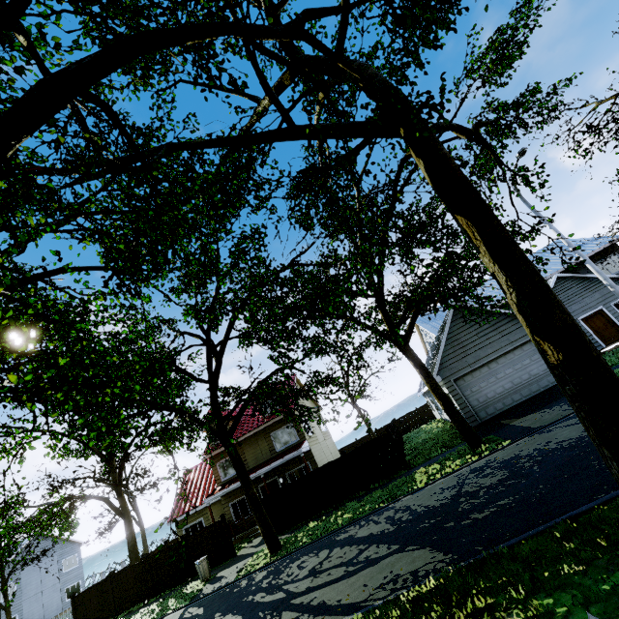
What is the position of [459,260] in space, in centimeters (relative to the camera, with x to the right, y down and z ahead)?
(810, -263, 1667)

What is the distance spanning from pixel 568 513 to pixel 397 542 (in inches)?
173

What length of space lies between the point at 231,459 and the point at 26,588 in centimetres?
4099

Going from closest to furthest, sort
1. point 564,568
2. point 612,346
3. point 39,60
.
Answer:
point 564,568 → point 39,60 → point 612,346

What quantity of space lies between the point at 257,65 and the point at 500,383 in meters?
17.6

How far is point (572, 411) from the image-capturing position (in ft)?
38.9

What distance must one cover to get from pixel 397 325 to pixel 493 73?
11924 mm

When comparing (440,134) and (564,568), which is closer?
(564,568)

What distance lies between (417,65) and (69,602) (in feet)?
194

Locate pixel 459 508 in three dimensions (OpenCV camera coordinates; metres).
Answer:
(4.10, 5.41, 8.43)

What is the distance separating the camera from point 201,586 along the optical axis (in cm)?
1477

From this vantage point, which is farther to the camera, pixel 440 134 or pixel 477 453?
pixel 440 134

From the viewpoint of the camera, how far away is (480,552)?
5582 millimetres

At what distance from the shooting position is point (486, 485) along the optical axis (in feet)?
29.7

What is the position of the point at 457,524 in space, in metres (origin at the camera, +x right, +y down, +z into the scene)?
(3.62, 5.25, 7.55)

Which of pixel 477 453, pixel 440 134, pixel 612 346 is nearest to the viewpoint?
pixel 477 453

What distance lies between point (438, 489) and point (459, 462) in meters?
2.25

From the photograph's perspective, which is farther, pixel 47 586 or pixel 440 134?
pixel 47 586

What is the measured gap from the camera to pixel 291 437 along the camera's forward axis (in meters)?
23.5

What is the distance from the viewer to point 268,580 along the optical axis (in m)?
10.9

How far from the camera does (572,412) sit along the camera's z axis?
38.2 ft

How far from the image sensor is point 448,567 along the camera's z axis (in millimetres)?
6059

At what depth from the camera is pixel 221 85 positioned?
6930 millimetres
